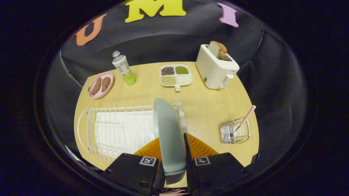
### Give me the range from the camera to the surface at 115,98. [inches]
14.4 inches

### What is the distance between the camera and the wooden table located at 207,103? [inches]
14.6 inches

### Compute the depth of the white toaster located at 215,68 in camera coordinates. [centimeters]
29.5 centimeters

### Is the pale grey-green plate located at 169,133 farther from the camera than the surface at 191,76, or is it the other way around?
the surface at 191,76

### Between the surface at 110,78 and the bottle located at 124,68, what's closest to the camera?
the bottle located at 124,68

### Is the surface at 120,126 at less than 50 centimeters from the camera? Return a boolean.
true

